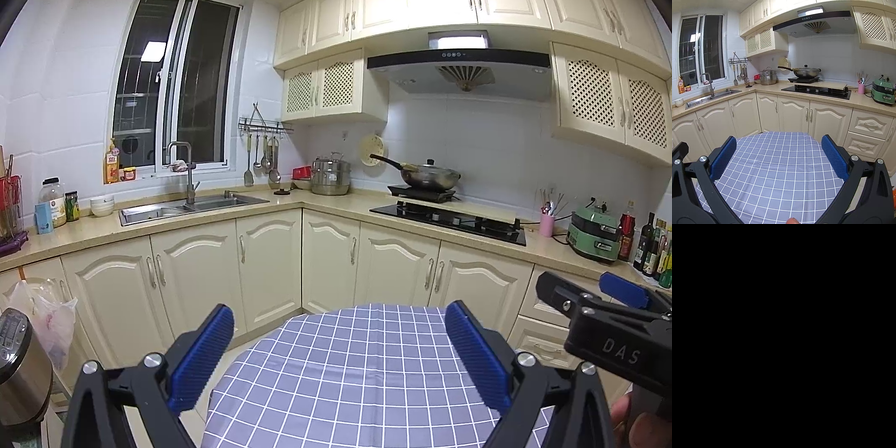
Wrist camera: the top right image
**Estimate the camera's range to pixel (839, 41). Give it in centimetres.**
about 98.6 cm

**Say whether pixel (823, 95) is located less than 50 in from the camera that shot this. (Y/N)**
Y

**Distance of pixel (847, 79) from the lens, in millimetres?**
about 1120 mm

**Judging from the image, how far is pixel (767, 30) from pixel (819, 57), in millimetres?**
about 865 mm

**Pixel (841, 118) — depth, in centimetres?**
about 81.4 cm

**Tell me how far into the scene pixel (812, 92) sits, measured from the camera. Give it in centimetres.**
about 100.1 cm

